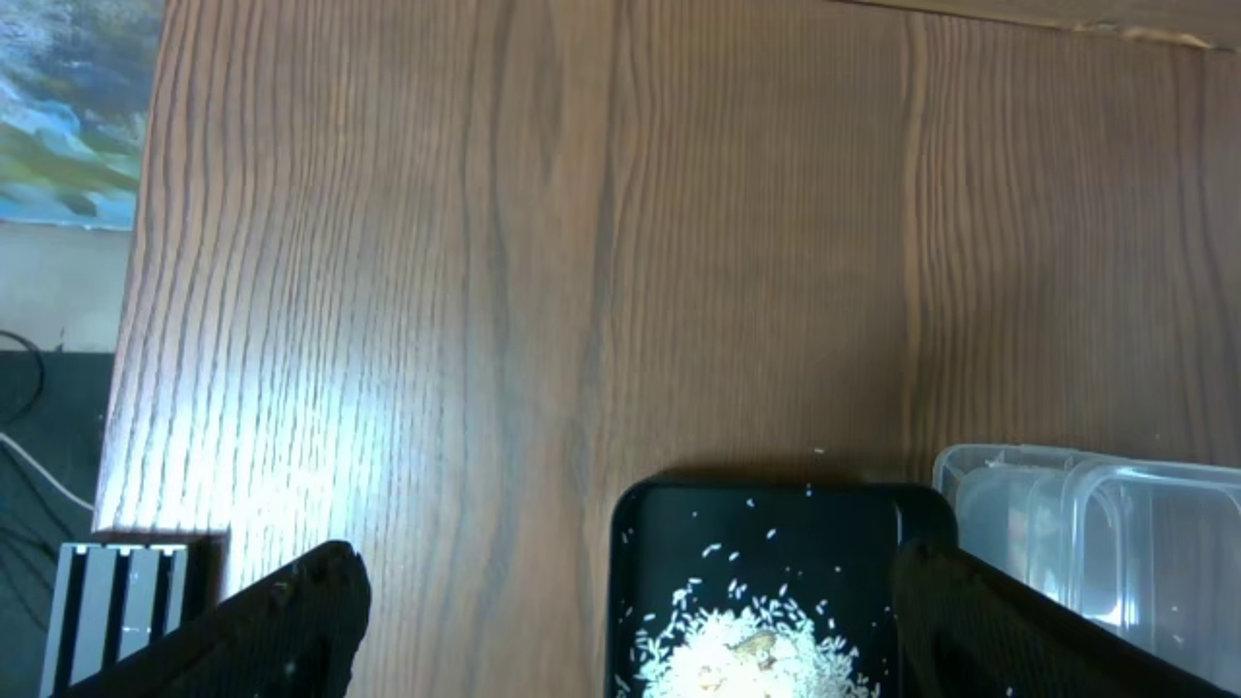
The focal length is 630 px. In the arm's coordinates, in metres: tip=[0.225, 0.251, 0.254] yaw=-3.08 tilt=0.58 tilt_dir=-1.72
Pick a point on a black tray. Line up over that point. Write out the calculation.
Black tray: at (842, 526)
Spot straight below the gripper: (556, 461)
Gap right in the picture: about 0.168 m
Gap up in the picture: about -0.037 m
Picture right, in the arm's axes = (cos(yaw), sin(yaw)) = (cos(-3.08), sin(-3.08)) = (-0.998, -0.062)
Picture up, in the arm's axes = (-sin(yaw), cos(yaw)) = (0.062, -0.998)
Move = gap right * picture right + gap up * picture up = 0.168 * (-0.998, -0.062) + (-0.037) * (0.062, -0.998) = (-0.170, 0.027) m
Target = tip + move = (0.225, 0.251) + (-0.170, 0.027) = (0.055, 0.278) m
Length of the move = sqrt((-0.170)^2 + 0.027^2) = 0.172 m
Lined up before moving (within 0.02 m)? 0.172 >= 0.02, so no
